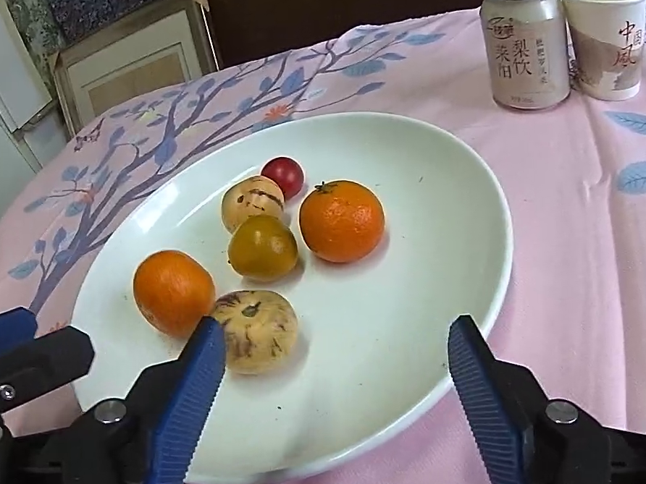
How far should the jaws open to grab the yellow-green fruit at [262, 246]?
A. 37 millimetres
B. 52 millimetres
A
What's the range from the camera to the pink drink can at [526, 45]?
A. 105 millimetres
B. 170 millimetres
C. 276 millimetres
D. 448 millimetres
C
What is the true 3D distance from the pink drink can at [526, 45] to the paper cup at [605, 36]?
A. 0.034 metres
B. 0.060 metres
B
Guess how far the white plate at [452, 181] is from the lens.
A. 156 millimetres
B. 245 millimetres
B
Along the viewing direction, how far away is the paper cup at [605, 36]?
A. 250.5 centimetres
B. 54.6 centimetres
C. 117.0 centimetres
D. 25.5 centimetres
D
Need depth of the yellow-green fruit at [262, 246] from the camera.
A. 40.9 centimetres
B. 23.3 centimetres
B
